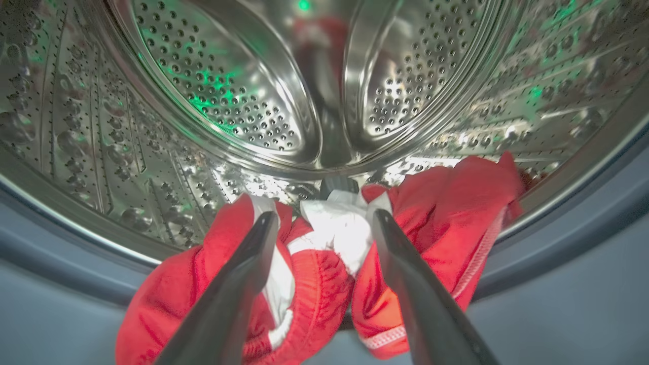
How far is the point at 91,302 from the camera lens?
0.127 metres

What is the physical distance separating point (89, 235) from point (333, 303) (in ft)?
0.506

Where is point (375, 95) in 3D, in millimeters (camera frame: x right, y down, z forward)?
(73, -149, 363)

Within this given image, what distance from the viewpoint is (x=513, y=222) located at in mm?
118

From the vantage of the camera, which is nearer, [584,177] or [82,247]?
[584,177]

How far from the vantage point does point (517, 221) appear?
11.7cm

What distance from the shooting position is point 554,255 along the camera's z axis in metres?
0.105

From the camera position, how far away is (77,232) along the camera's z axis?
0.143m

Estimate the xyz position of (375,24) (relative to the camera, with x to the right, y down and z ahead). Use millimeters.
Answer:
(64, -222, 312)

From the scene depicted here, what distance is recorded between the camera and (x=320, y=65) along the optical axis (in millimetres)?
343

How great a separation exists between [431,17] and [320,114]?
18.6 cm

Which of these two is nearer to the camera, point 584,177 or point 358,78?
point 584,177

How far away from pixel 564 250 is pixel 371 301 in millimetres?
87

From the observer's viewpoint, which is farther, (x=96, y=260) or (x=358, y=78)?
(x=358, y=78)

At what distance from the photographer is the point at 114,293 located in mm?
138

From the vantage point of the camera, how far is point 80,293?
0.126 meters

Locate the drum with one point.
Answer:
(228,101)
